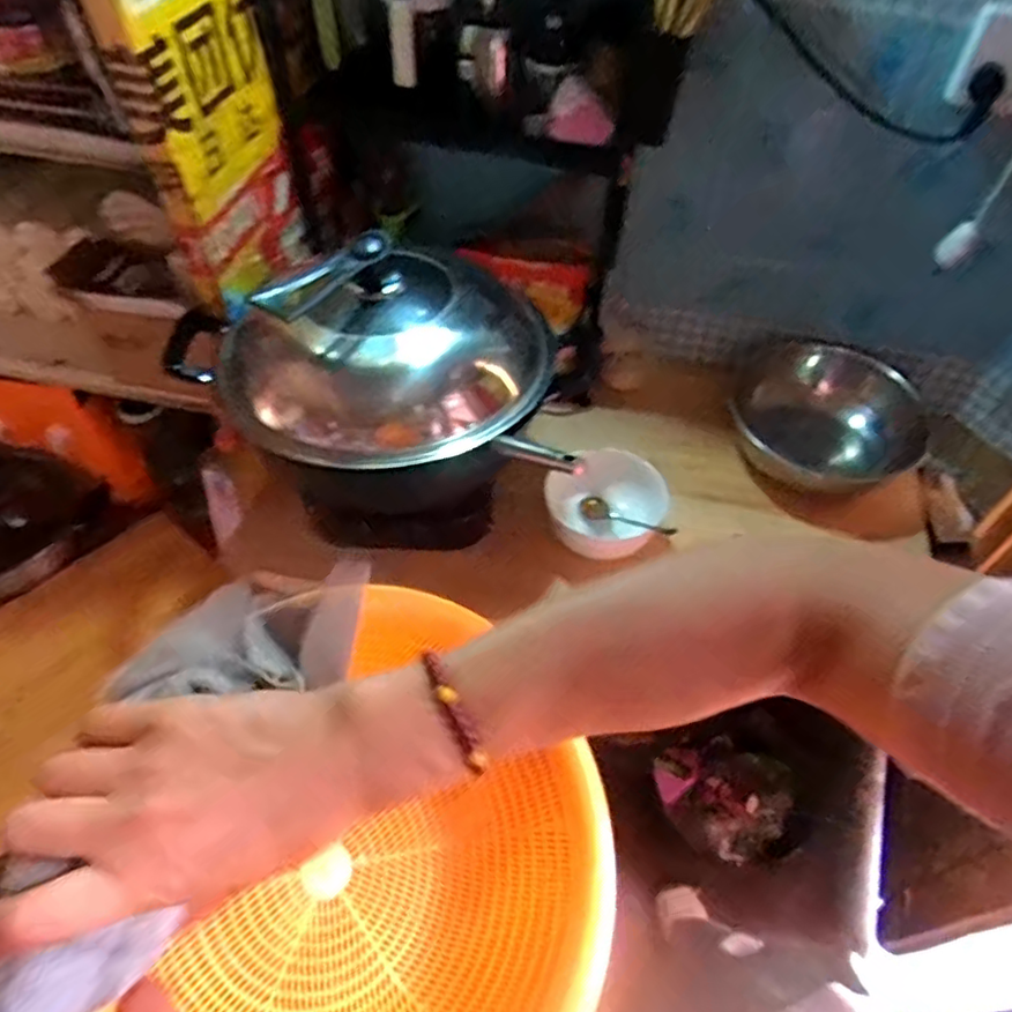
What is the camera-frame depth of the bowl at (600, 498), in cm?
90.6
